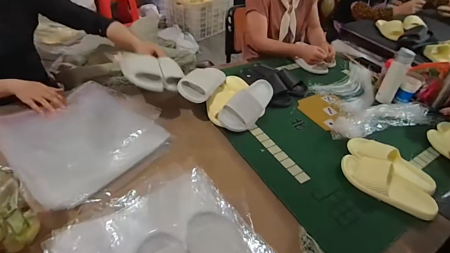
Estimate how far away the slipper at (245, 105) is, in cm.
91.0
